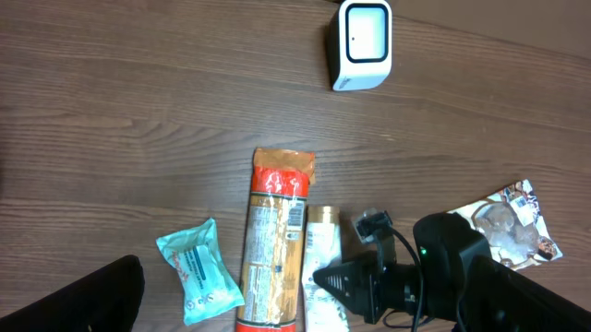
So which is further, the spot at pixel (507, 24) or the spot at pixel (195, 171)? Tell me briefly.
the spot at pixel (507, 24)

Say which is more distant from the camera: the spot at pixel (373, 241) or the spot at pixel (481, 206). Tell me briefly.
It's the spot at pixel (481, 206).

What's the 3D distance the spot at pixel (481, 206) to the spot at pixel (373, 241)? Round it. Tell me briefly.
Close to 27 centimetres.

